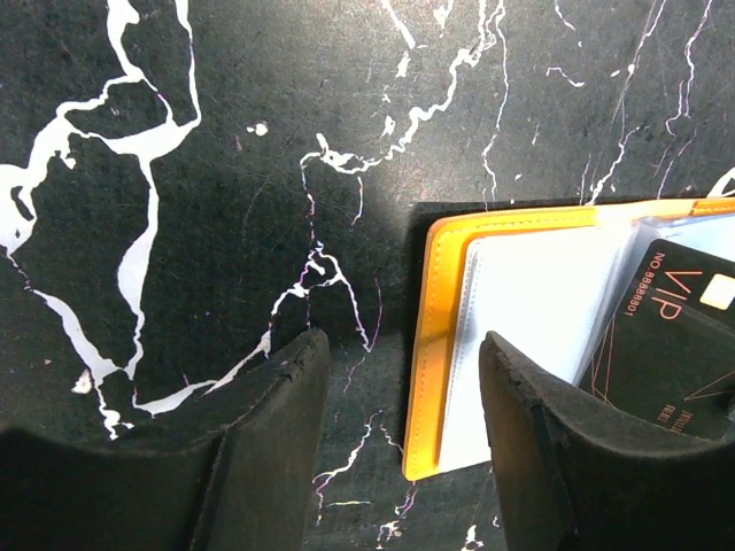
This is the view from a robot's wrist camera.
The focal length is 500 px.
Query: Is the robot's tool lined up with the card at 695,334, allowing 2 inches of error?
Result: no
Query: From the wrist camera view, how far is the holder at 528,287 from the fingertips in inches?
Result: 1.8 inches
